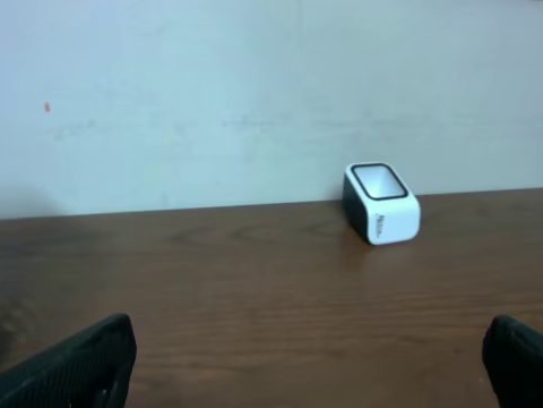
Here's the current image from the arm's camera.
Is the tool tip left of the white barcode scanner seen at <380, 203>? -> yes
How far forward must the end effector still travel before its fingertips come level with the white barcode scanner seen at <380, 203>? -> ~39.9 centimetres
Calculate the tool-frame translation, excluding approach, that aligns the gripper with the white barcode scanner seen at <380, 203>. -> 10.1 centimetres to the right; 15.6 centimetres down
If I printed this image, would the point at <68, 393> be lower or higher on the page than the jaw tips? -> lower
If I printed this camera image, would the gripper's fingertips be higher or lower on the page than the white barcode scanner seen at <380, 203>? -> lower
